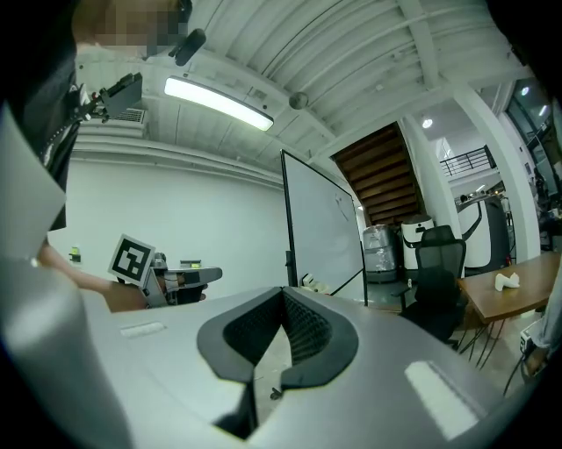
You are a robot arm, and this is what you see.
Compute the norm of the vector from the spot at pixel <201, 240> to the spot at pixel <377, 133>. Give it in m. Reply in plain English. The segment joining the spot at pixel <201, 240> and the spot at pixel <377, 133> has a length of 3.18 m.
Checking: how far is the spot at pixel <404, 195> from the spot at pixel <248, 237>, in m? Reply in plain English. A straight line from the spot at pixel <404, 195> to the spot at pixel <248, 237> would be 3.18 m long.
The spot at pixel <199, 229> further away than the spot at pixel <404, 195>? No
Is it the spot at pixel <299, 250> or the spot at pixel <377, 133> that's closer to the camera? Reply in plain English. Of the spot at pixel <299, 250> and the spot at pixel <377, 133>, the shallower in depth is the spot at pixel <299, 250>.
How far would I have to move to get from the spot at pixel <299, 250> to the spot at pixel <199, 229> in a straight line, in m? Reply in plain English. Straight-line distance, the spot at pixel <299, 250> to the spot at pixel <199, 229>: 1.78 m.
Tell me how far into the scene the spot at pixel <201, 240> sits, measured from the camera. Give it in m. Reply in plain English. Measured from the camera, the spot at pixel <201, 240> is 1.78 m away.
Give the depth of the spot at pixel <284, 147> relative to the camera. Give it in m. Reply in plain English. The spot at pixel <284, 147> appears at a camera distance of 2.13 m.
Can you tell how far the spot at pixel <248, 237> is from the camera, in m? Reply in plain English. Relative to the camera, the spot at pixel <248, 237> sits at a depth of 2.28 m.
